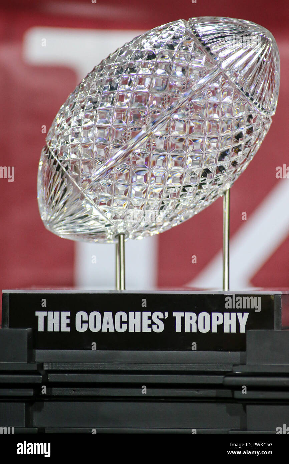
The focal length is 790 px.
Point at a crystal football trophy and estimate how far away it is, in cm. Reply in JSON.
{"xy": [159, 132], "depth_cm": 68.3}
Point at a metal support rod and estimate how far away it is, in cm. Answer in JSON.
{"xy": [225, 240], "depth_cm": 77.0}
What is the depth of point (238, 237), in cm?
99.0
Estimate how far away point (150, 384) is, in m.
0.695
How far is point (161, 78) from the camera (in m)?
0.688
